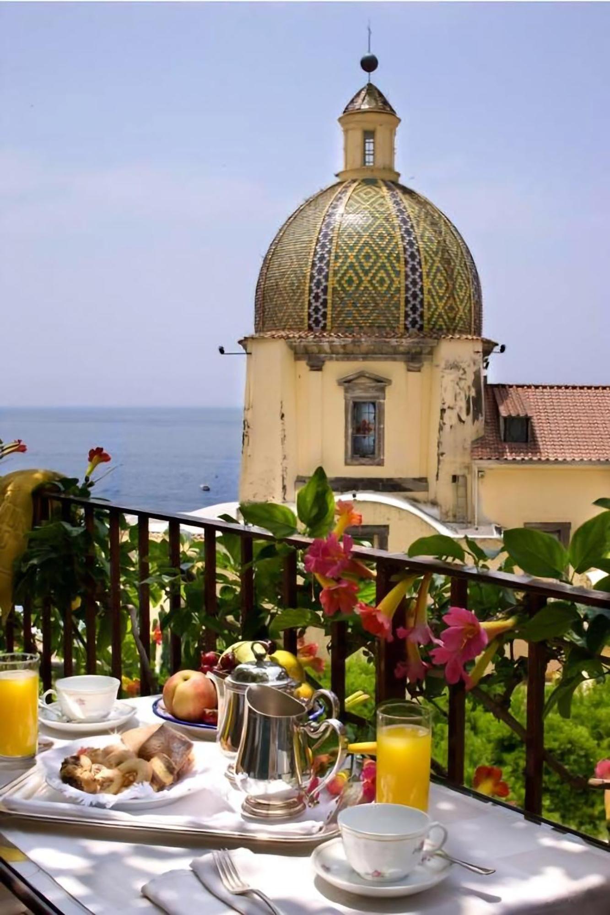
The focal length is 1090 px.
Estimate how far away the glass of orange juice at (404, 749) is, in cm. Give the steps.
Edges: (405, 701), (404, 805)
True span ~ 15.4 cm
Span in the image = sqrt((405 - 404)**2 + (805 - 701)**2) = 104 px
Depth = focal length * true span / span in the image = 1090 * 15.4 / 104 = 161.4 cm
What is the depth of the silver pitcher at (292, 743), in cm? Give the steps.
Edges: (268, 686), (268, 821)
True span ~ 20.0 cm
Span in the image = 821 - 686 = 135 px
Depth = focal length * true span / span in the image = 1090 * 20.0 / 135 = 161.5 cm
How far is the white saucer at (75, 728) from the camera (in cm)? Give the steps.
Edges: (38, 718), (133, 717)
True span ~ 17.6 cm
Span in the image = sqrt((133 - 38)**2 + (718 - 717)**2) = 95 px
Depth = focal length * true span / span in the image = 1090 * 17.6 / 95 = 201.9 cm
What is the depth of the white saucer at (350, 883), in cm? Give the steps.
Edges: (311, 854), (445, 879)
True span ~ 17.0 cm
Span in the image = sqrt((445 - 311)**2 + (879 - 854)**2) = 136 px
Depth = focal length * true span / span in the image = 1090 * 17.0 / 136 = 136.2 cm
